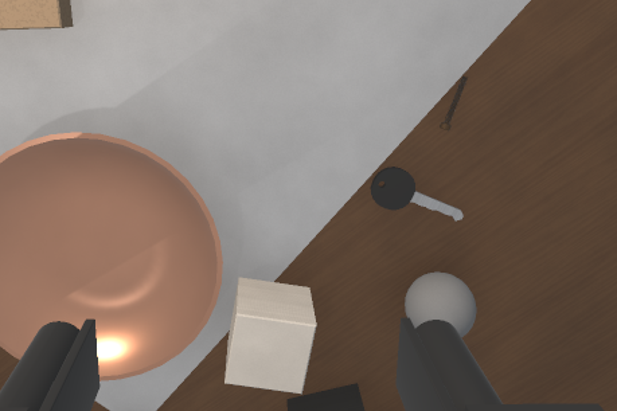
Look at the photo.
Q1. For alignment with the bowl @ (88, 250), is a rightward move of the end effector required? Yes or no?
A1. No.

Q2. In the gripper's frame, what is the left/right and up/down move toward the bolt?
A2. 11.4 centimeters right, 0.6 centimeters up.

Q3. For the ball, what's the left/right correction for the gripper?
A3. 10.6 centimeters right.

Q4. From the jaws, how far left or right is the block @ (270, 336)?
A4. 1.1 centimeters right.

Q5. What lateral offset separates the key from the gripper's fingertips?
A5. 9.1 centimeters right.

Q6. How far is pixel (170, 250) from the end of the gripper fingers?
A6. 24.0 centimeters.

